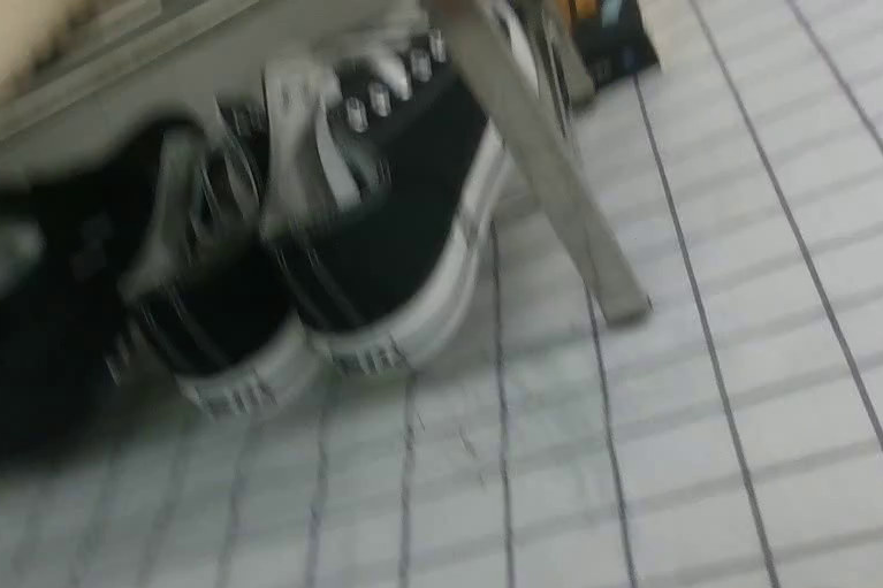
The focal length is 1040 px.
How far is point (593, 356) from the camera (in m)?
0.445
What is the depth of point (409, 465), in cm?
45.5
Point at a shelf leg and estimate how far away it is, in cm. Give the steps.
Location: (545, 174)
Opposite edges: (517, 170), (568, 139)
Size in pixels = sqrt((568 - 517)^2 + (170 - 139)^2) = 60 px
Real size ≈ 2.2 cm
Distance = focal length * real size / size in pixels = 1040 * 2.2 / 60 = 38.1 cm
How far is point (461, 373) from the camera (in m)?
0.478
